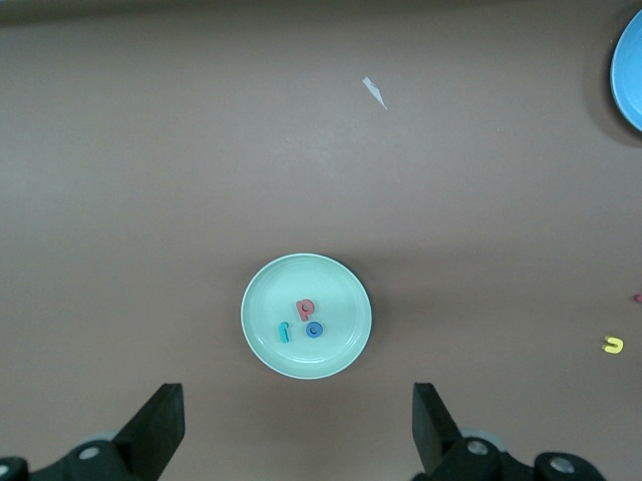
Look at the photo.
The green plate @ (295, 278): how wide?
198 millimeters
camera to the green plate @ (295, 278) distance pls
596 millimeters
